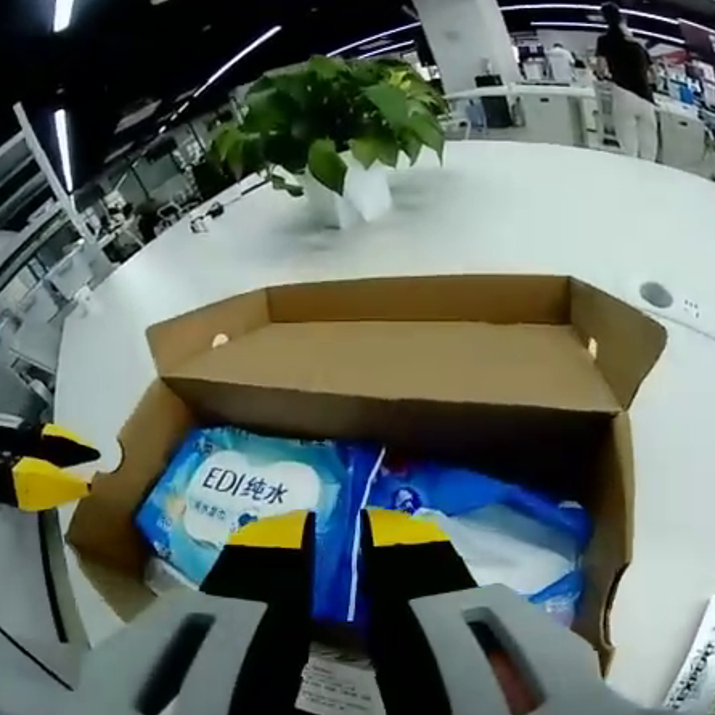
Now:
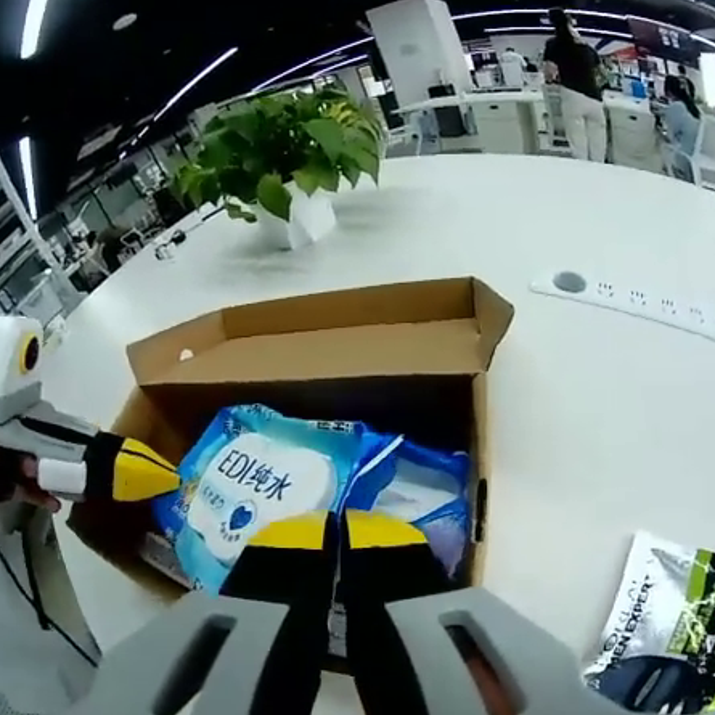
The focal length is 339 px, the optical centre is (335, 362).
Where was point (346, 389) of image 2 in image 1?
[436, 414]
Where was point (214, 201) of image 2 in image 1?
[257, 172]
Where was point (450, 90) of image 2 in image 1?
[498, 81]
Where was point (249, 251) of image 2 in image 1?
[294, 227]
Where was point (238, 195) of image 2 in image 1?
[284, 164]
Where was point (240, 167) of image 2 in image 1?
[288, 134]
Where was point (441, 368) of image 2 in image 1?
[560, 401]
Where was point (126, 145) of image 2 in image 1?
[165, 120]
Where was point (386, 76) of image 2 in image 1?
[432, 62]
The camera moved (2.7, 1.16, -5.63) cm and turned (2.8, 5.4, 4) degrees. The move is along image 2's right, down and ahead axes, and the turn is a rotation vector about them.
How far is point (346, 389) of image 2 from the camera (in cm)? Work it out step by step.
Same point in image 1: (436, 414)
Lens distortion: small
With the camera's turn undone = (436, 414) rotated by (-2.8, -5.4, -4) degrees = (407, 424)
Parallax in x = 407 - 346 = 61 px
Pixels from centre = 407 - 335 = 72 px
Depth = (focal length · move right - pixels from centre · move ahead) / parallax = (339 · 2.7 - 72 · (-5.63)) / 61 = (915.3 - (-405.36)) / 61 = 1320.66 / 61 = 21.7 cm
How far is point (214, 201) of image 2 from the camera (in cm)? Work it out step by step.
Same point in image 1: (257, 172)
Lens distortion: too large to triangulate
Depth ≈ 48.9 cm
